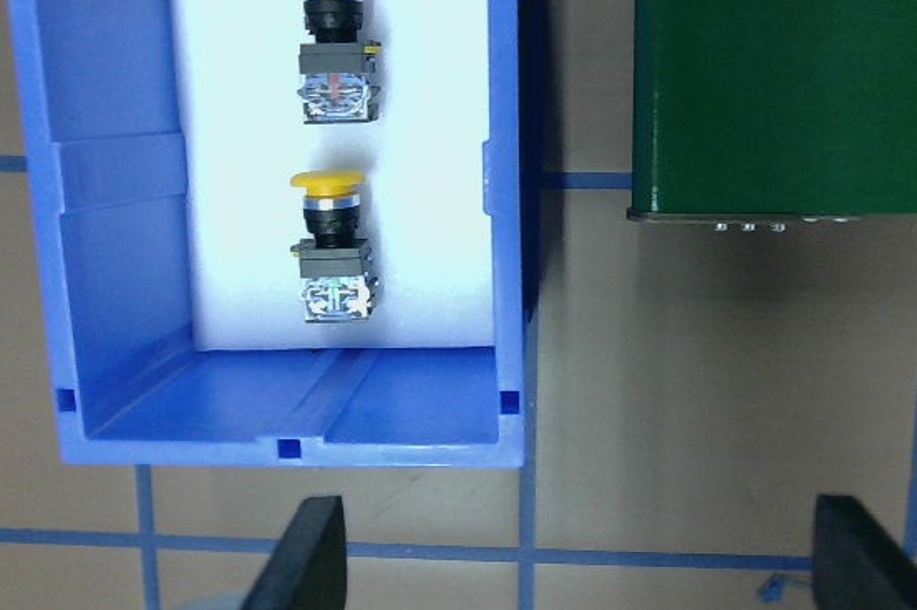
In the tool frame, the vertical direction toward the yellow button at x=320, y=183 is up.
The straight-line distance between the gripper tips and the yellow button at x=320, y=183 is 26.6 centimeters.
